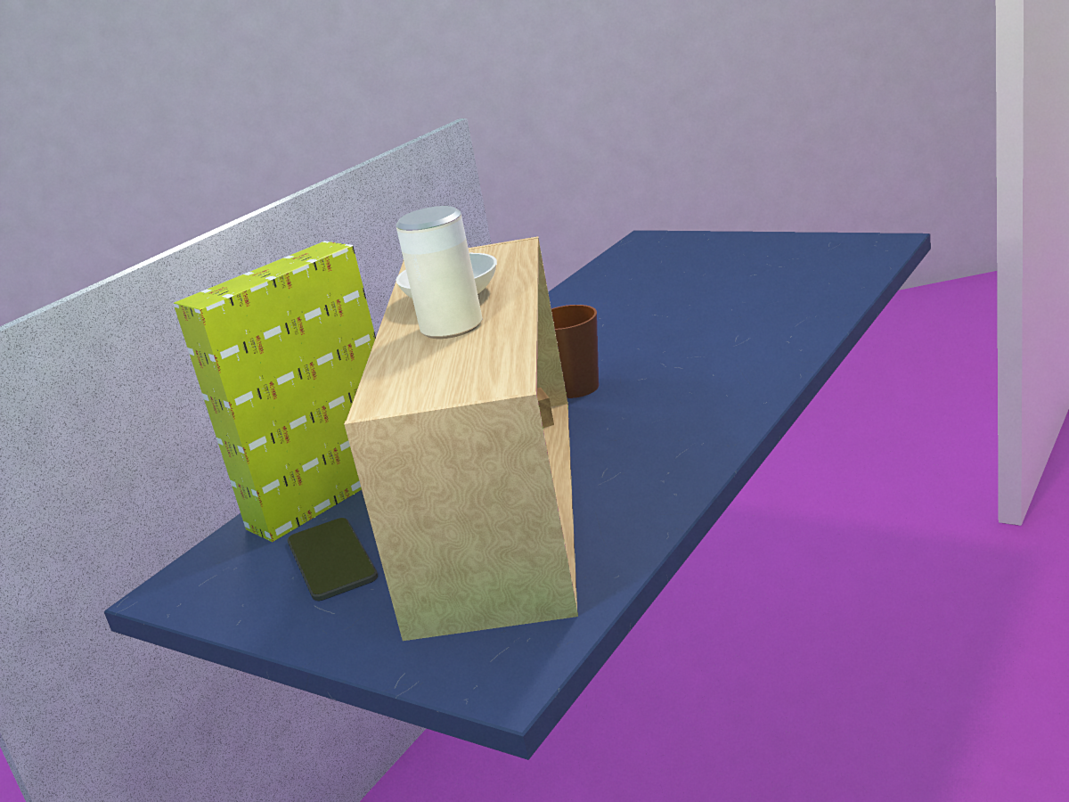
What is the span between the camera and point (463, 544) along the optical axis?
107.2 centimetres

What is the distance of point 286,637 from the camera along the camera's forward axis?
1159 mm

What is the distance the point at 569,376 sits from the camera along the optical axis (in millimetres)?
1541

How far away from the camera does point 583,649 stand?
1059 mm

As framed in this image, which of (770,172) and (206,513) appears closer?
(206,513)

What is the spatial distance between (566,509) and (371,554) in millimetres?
221

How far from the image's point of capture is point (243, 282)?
128.1 cm

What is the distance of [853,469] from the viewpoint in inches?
118.79

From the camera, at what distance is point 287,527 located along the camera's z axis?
4.434 ft

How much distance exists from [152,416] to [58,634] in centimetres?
33.8

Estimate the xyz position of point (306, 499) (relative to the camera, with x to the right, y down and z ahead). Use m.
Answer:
(-0.271, 0.117, 1.364)

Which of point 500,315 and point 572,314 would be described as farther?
point 572,314

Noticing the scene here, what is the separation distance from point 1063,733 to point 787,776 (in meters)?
0.498

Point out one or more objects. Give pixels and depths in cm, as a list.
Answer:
- cup [577,347]: 152.0 cm
- box [283,380]: 131.1 cm

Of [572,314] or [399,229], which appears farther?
[572,314]

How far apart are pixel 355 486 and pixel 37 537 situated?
501mm

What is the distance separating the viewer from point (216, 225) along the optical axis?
147.15 inches

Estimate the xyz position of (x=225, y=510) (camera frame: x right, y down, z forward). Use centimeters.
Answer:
(-50.0, 17.7, 186.5)
